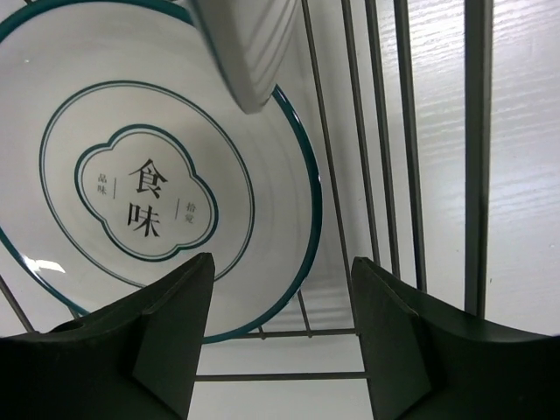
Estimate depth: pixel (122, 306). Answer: Seen from the camera, pixel (122, 306) lies at a depth of 88 millimeters.
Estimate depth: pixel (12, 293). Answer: Seen from the camera, pixel (12, 293) lies at a depth of 266 millimeters.
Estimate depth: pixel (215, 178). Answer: Seen from the camera, pixel (215, 178) lies at a depth of 196 millimeters.
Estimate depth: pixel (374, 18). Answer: Seen from the camera, pixel (374, 18) lies at a depth of 150 millimeters.
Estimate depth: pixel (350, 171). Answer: Seen from the camera, pixel (350, 171) lies at a depth of 185 millimeters.
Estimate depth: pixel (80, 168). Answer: Seen from the camera, pixel (80, 168) lies at a depth of 208 millimeters.
